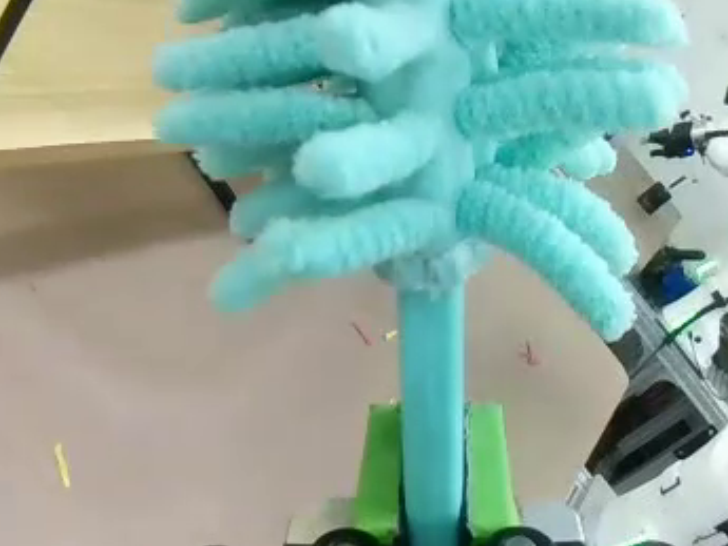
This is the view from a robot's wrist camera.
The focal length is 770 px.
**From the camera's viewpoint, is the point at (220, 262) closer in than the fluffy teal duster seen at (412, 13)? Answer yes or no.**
No.

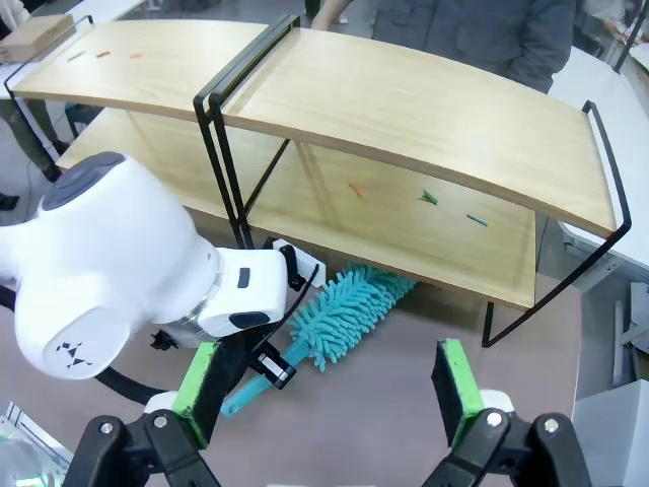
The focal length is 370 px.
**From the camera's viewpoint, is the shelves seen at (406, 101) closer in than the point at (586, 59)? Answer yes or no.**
Yes.

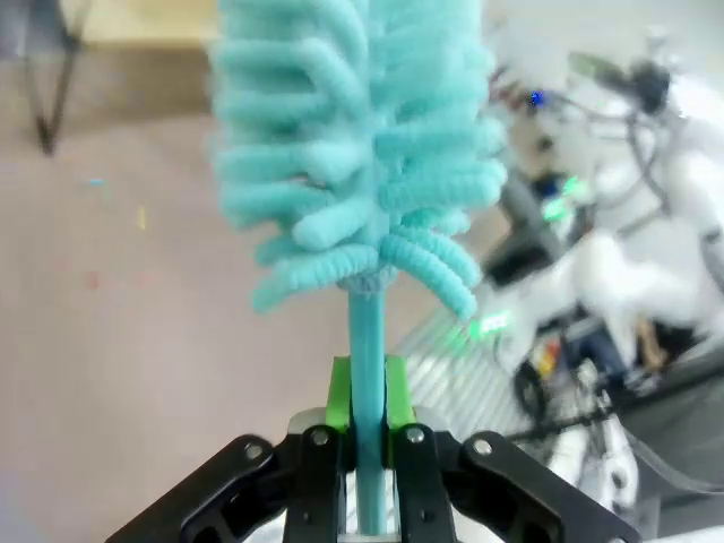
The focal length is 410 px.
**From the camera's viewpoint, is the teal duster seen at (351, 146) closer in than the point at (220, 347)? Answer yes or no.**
Yes.

